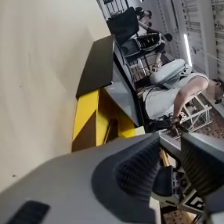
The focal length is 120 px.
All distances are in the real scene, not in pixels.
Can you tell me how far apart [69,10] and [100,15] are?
0.373m

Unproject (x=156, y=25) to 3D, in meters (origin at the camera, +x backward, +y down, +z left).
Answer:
(-3.470, -3.266, -1.471)

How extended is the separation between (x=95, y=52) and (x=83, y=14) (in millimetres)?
167

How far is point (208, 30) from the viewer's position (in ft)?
5.482

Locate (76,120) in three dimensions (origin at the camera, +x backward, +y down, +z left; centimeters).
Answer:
(-22.7, 1.5, 6.2)

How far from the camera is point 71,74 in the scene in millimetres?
251

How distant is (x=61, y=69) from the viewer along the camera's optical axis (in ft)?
0.746

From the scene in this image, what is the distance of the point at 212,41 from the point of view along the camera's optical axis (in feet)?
5.910

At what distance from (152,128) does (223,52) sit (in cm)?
251.8

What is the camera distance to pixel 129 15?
1041mm

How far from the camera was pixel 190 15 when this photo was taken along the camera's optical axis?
2195mm

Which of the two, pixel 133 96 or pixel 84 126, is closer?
pixel 84 126

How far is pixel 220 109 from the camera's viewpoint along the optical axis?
2306mm

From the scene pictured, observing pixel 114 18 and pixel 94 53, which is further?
pixel 114 18

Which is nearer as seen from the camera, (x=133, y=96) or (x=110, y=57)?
(x=110, y=57)

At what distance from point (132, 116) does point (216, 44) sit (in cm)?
328.1

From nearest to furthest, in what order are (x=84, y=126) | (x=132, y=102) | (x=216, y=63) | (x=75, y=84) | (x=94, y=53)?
(x=84, y=126) → (x=75, y=84) → (x=94, y=53) → (x=132, y=102) → (x=216, y=63)

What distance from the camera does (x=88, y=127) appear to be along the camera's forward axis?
20.3 centimetres

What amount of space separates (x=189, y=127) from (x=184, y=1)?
3.996 meters

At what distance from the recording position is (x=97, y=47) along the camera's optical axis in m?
0.349

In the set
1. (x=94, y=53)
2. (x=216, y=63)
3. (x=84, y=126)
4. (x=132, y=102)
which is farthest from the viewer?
(x=216, y=63)

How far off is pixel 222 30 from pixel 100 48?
3.007m

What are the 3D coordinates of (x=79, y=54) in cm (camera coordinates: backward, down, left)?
(-29.7, -13.9, 9.2)
